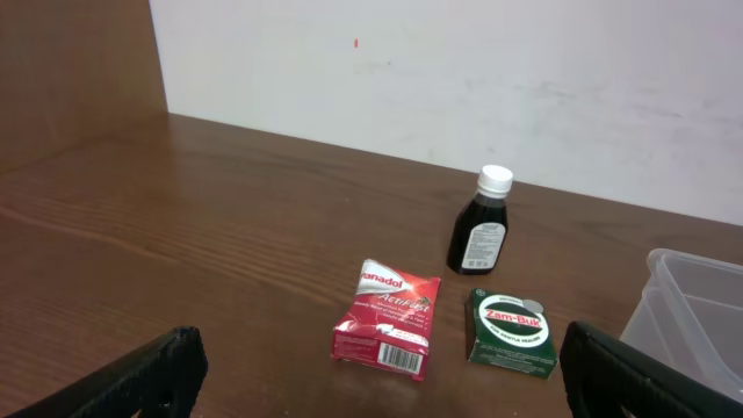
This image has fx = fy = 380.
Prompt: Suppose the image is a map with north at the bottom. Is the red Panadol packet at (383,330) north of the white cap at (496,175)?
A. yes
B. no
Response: A.

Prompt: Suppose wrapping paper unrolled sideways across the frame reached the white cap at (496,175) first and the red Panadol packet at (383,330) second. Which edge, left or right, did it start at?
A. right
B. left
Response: A.

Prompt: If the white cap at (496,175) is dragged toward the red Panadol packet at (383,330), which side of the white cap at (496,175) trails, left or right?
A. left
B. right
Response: B.

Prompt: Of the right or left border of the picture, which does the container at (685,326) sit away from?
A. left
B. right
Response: A.

